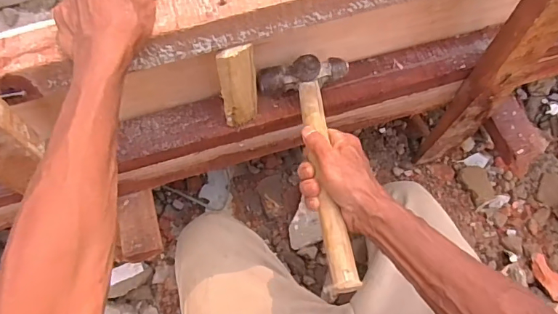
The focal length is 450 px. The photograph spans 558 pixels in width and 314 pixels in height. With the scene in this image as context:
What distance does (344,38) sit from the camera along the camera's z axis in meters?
0.584

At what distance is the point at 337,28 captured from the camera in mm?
578

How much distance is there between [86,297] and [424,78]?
1.639 ft

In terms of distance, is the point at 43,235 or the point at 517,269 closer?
the point at 43,235

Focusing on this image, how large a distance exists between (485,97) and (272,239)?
42.9 cm

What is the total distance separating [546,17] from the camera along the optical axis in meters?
0.503

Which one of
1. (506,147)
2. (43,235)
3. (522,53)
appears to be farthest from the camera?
(506,147)

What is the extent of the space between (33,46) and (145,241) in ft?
0.987

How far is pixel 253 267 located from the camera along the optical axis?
0.625 metres

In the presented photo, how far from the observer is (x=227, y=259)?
2.120 ft

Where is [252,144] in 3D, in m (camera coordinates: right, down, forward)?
(-0.037, -0.018, 0.630)

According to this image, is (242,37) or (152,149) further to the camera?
(152,149)

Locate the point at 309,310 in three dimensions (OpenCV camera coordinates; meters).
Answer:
(0.040, 0.203, 0.594)

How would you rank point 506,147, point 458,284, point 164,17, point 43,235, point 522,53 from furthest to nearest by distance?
point 506,147
point 522,53
point 164,17
point 458,284
point 43,235

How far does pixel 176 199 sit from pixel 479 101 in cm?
53.3

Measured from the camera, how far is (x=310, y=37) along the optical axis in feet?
1.902

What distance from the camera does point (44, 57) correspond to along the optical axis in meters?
0.422

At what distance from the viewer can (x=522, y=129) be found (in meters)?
0.701

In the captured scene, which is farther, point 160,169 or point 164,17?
point 160,169

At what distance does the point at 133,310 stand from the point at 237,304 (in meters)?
0.282

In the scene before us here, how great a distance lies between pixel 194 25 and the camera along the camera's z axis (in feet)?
1.433

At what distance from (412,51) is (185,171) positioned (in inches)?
14.48

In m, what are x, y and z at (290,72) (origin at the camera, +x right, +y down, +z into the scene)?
(0.014, -0.105, 0.558)
